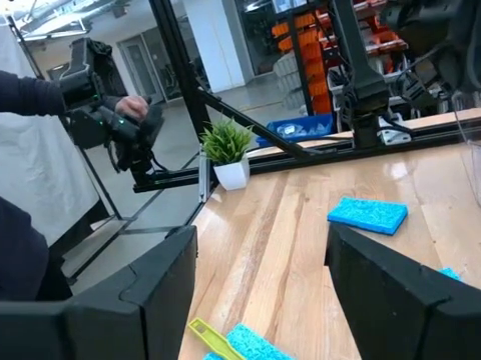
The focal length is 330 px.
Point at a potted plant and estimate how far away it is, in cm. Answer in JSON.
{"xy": [224, 139], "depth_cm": 71.0}
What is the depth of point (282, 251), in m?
0.505
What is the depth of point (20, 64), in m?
2.280
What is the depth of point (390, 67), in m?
2.076
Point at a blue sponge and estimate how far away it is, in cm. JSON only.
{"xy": [374, 215], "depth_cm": 48.8}
